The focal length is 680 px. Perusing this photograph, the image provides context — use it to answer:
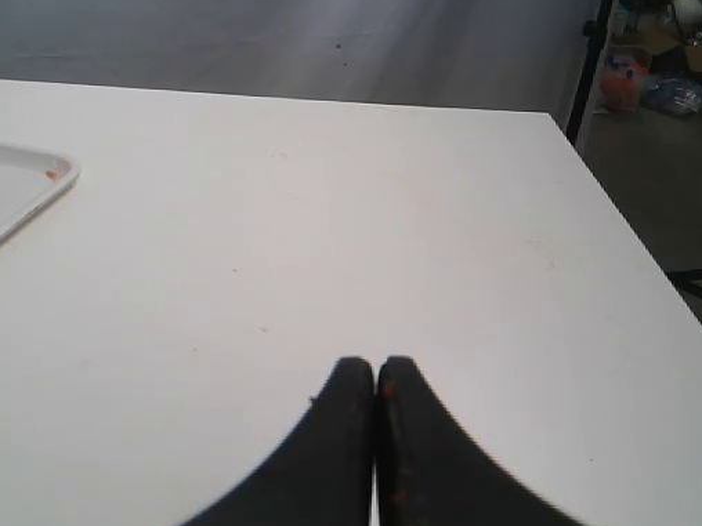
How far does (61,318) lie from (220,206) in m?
0.15

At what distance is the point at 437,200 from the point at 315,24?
75.8 centimetres

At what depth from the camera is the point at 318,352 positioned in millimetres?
385

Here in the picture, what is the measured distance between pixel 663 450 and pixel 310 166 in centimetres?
34.4

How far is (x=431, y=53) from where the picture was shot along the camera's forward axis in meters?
1.23

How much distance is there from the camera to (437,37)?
1.21 metres

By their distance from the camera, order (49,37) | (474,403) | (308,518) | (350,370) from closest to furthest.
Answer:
(308,518) → (350,370) → (474,403) → (49,37)

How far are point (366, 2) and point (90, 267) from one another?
0.89 m

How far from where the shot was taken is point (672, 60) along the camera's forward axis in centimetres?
276.9

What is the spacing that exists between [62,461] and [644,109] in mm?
2710

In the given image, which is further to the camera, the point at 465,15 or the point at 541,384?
the point at 465,15

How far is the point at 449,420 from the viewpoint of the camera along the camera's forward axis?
9.4 cm

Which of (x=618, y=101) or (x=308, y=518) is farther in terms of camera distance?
(x=618, y=101)

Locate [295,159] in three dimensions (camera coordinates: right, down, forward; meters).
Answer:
(-0.048, -0.089, 0.580)

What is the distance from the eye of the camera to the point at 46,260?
0.43 m

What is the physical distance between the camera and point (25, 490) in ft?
0.98

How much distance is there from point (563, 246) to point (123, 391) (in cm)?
32.0

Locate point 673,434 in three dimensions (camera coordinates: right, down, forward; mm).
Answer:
(168, 89, 356)

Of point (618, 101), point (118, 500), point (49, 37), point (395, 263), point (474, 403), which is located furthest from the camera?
point (618, 101)

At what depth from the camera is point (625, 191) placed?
6.606 ft

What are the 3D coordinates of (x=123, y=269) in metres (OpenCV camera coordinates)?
(-0.142, 0.004, 0.432)

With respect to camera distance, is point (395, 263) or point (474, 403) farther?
point (395, 263)

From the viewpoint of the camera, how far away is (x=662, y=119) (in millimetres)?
2532
